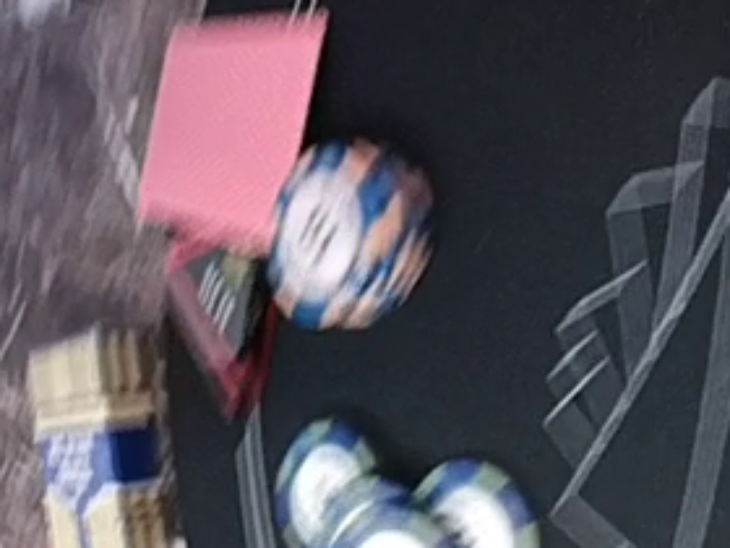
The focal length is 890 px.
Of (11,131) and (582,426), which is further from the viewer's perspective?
(11,131)

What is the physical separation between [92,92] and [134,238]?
2.72 inches

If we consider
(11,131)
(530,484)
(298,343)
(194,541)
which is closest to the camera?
(530,484)

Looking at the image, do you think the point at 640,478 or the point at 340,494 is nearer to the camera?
the point at 640,478

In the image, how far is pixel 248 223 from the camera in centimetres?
25.2

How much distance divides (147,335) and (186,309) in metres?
0.04

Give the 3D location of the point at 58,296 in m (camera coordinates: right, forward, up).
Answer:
(-0.135, 0.378, -0.010)

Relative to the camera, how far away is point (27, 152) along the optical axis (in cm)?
39.6

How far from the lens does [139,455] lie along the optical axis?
0.31m

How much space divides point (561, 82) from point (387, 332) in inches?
3.14

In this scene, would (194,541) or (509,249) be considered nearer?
(509,249)

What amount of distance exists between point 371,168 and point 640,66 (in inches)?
2.76

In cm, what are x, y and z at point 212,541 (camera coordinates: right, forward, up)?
(-5.0, 29.3, -9.1)

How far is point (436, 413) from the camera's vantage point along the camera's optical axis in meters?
0.22

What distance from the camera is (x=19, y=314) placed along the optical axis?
0.41 meters

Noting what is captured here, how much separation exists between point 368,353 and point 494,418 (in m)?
0.04

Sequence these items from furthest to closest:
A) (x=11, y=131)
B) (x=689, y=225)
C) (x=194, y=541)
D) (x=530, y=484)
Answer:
(x=11, y=131) → (x=194, y=541) → (x=530, y=484) → (x=689, y=225)

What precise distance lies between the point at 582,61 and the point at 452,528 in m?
0.11

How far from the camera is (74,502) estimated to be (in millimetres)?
329

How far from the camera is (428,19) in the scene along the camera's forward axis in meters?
0.22

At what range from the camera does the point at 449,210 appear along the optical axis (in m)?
0.22

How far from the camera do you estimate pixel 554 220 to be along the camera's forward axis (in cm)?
19.5

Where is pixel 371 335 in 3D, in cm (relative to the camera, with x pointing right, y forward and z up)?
(0.2, 23.7, -1.6)
